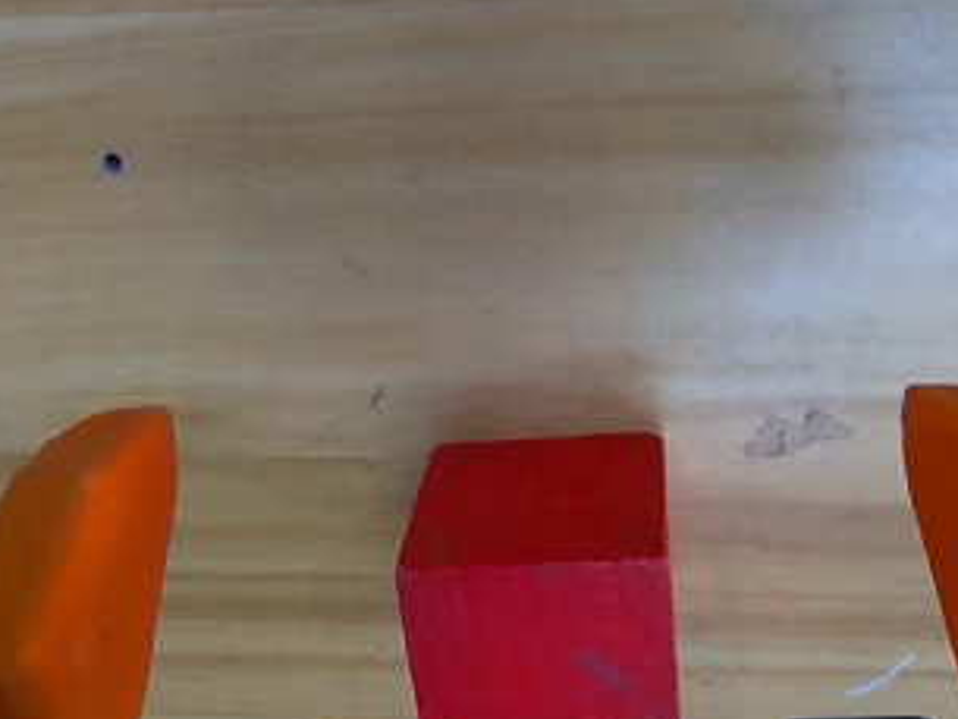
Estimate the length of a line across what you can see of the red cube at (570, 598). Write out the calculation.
Physical size ≈ 4.0 cm
Edge pixels: (401, 608), (674, 593)
Size in pixels = √((674 − 401)² + (608 − 593)²) = 273 px
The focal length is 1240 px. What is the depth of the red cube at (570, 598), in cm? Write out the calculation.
Distance = focal length × physical size / size in pixels = 1240 × 4.0 / 273 = 18.2 cm
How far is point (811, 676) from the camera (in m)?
0.228
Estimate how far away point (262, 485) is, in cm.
22.5
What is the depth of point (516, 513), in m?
0.191
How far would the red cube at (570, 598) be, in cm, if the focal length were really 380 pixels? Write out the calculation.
Distance = focal length × physical size / size in pixels = 380 × 4.0 / 273 = 5.6 cm
